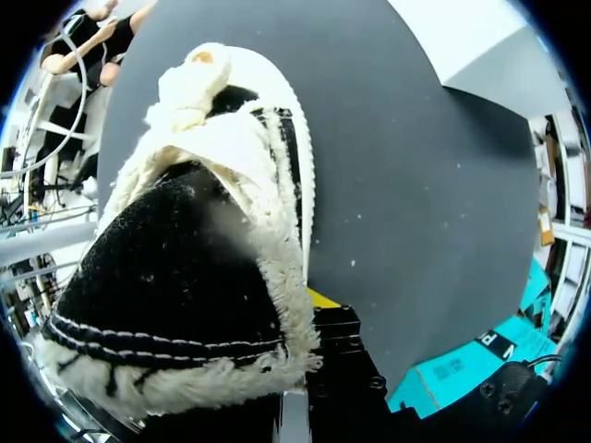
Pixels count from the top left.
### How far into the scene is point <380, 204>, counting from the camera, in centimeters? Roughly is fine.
14

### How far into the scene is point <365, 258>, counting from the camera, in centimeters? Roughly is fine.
14

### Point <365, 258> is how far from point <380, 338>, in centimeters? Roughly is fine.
9

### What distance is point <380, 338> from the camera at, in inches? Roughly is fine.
6

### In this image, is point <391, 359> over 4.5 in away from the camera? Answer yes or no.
yes

